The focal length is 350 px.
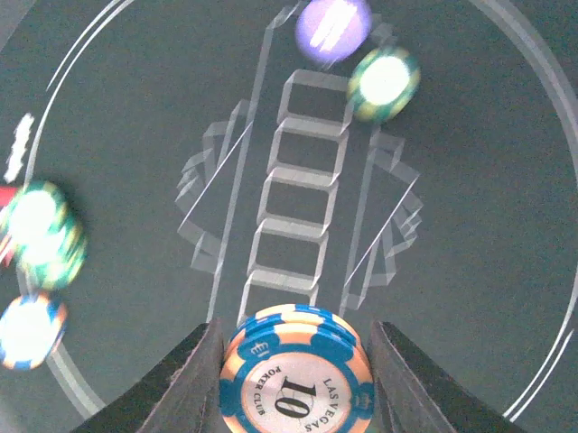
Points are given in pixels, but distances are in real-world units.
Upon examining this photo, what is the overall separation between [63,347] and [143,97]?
18.2 cm

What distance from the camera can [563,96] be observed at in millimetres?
240

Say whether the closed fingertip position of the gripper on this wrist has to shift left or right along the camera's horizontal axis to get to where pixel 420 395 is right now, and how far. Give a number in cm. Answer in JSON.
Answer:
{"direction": "right", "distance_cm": 2.0}

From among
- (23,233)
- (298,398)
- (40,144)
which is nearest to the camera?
(298,398)

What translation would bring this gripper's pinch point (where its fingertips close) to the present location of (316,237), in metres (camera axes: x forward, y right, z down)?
(0.143, 0.018, -0.020)

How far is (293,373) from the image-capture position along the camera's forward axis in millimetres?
87

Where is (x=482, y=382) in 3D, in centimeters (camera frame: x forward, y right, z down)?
(22.9, 12.9, 10.8)

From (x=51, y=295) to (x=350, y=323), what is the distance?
20.7 centimetres

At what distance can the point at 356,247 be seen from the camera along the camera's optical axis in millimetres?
237

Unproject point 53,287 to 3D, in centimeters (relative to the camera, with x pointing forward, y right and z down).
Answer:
(24.2, -16.0, 4.8)

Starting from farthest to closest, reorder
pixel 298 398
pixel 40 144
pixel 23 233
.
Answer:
pixel 40 144 → pixel 23 233 → pixel 298 398

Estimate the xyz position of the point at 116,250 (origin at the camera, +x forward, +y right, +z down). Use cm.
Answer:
(24.3, -11.7, 2.3)

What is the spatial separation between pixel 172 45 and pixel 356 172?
0.160m

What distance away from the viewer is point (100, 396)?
237 mm

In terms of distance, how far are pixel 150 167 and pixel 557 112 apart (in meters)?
0.283

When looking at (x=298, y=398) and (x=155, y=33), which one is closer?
(x=298, y=398)

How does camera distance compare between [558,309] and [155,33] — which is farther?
[155,33]

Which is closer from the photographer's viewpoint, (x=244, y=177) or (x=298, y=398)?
(x=298, y=398)

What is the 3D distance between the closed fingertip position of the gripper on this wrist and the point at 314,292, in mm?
143

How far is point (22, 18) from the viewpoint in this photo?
25.8 centimetres

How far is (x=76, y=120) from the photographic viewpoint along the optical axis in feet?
0.821

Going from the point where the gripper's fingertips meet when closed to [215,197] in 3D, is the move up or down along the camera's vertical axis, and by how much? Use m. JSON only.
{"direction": "up", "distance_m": 0.047}

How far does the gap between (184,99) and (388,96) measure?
5.47 inches

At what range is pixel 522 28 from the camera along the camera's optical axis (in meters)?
0.243

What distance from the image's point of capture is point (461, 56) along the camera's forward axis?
24.3 centimetres

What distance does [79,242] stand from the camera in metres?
0.238

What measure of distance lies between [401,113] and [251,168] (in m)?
0.110
